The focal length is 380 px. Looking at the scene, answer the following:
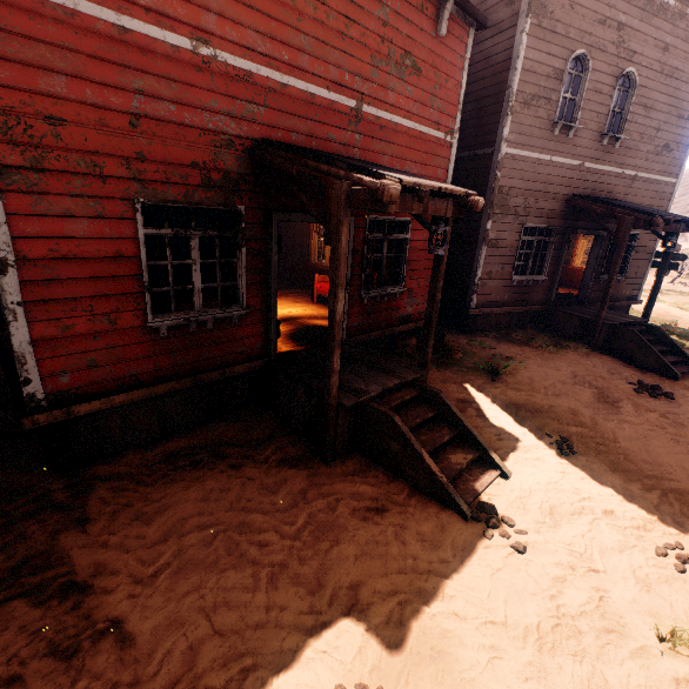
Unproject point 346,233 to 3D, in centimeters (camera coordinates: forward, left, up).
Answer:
(425, -1, 124)

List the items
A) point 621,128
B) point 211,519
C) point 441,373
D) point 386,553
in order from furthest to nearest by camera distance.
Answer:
point 621,128
point 441,373
point 211,519
point 386,553

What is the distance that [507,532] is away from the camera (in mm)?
4234

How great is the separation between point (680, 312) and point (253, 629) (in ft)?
75.0

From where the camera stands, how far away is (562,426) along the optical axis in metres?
6.57

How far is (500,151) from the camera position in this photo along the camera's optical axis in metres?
9.39

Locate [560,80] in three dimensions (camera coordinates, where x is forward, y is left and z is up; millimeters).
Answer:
(9511, -5293, 6486)

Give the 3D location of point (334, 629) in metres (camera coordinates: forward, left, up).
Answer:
(3.09, 0.09, -2.38)

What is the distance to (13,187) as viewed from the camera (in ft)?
11.6

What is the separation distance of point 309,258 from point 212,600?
33.6 feet

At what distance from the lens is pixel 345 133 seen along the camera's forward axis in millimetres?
6191

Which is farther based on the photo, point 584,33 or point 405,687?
point 584,33

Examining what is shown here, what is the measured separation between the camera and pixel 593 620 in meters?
3.37

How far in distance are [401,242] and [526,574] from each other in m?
6.33

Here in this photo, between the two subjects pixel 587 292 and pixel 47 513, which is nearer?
pixel 47 513

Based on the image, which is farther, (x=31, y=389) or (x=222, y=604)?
(x=31, y=389)

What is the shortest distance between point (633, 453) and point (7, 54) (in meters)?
9.14

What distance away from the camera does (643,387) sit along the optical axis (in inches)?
338

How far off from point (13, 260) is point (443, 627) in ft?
17.2

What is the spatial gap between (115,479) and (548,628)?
4.87 m

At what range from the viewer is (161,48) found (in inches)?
161

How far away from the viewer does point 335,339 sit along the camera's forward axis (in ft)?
15.1

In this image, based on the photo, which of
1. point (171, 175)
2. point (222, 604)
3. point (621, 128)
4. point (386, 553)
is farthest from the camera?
point (621, 128)
